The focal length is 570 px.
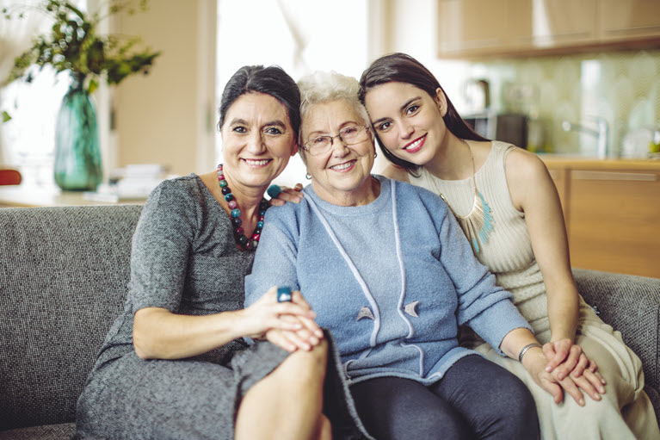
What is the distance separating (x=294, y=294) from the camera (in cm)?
113

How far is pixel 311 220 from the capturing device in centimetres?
147

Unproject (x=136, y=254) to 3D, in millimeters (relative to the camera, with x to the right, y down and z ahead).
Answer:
(-427, 76, 1258)

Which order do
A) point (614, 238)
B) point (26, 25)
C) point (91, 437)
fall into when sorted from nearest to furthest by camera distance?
point (91, 437) < point (26, 25) < point (614, 238)

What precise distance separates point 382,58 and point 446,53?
2.93m

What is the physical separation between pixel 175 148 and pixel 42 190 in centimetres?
122

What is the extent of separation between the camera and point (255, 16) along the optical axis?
418cm

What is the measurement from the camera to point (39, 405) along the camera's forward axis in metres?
1.41

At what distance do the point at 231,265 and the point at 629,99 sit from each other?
3.62 m

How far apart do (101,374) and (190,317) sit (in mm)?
287

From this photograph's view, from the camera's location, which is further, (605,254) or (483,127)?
(483,127)

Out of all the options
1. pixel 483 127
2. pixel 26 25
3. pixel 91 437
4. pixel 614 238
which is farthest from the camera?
pixel 483 127

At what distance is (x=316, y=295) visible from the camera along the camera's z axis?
1364 millimetres

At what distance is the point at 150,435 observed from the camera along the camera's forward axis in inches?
45.7

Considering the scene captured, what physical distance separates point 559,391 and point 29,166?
2983mm

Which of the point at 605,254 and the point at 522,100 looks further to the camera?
the point at 522,100

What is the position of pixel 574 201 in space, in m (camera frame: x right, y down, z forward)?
(1.54, -0.11, 3.60)

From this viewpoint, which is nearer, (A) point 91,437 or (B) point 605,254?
(A) point 91,437

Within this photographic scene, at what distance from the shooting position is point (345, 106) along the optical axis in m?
1.51

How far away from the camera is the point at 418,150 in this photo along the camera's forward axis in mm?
1601

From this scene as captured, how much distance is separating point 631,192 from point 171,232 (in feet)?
9.95

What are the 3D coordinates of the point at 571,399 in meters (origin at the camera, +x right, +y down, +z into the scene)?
(0.55, 0.41, 1.29)

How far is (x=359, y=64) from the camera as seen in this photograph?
5.13 meters
